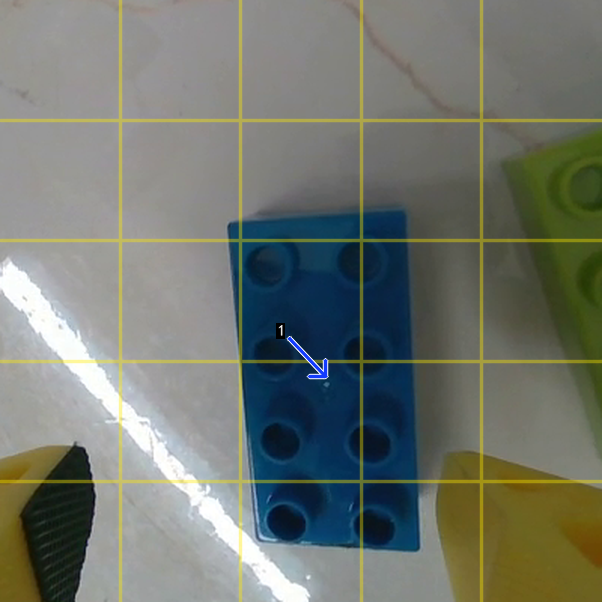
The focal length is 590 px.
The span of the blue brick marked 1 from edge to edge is 31 millimeters.
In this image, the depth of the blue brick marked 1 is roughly 104 millimeters.
